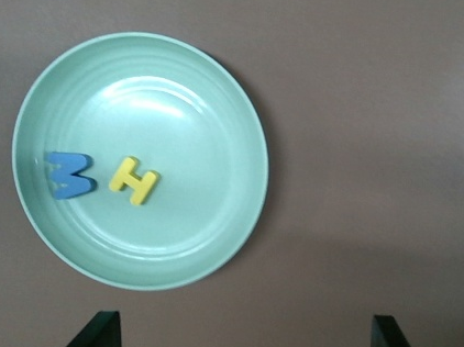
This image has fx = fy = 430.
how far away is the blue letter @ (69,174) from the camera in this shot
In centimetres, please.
34.3 cm

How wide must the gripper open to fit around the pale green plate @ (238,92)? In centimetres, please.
19.9 cm

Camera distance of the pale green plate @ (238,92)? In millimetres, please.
314 mm

